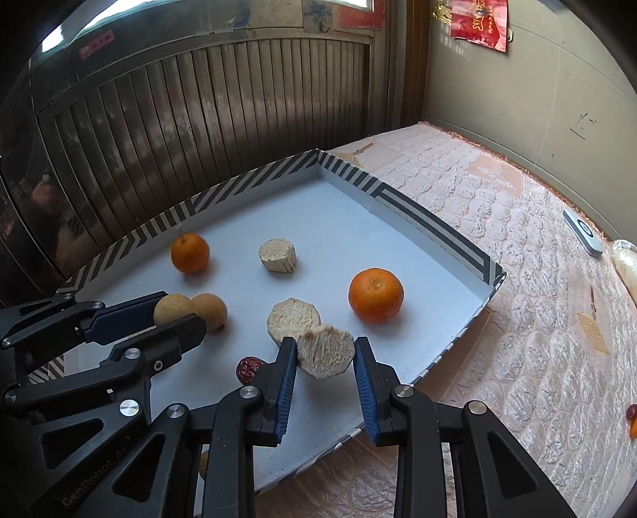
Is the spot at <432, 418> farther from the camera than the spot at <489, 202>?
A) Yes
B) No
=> B) No
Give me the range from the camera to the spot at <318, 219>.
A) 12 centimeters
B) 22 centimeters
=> B) 22 centimeters
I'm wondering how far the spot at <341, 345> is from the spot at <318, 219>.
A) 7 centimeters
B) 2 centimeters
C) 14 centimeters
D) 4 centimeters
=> C) 14 centimeters
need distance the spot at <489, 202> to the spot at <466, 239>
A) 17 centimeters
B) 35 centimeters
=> A) 17 centimeters
